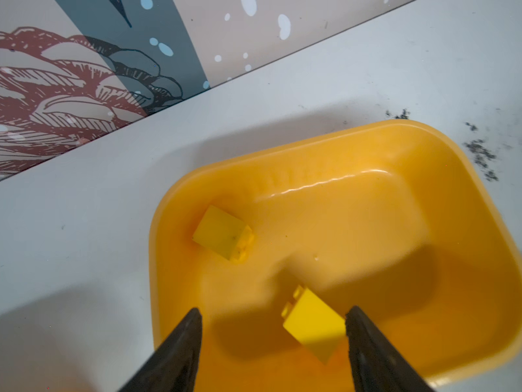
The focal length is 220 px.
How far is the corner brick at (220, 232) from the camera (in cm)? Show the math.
Physical size ≈ 4.4 cm
Opposite edges: (200, 221), (246, 246)
Size in pixels = √((246 − 200)² + (246 − 221)²) = 52 px
Depth = focal length × physical size / size in pixels = 220 × 4.4 / 52 = 18.6 cm
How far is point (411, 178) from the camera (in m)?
0.215
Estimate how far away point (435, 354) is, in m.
0.144
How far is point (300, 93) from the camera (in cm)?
27.0
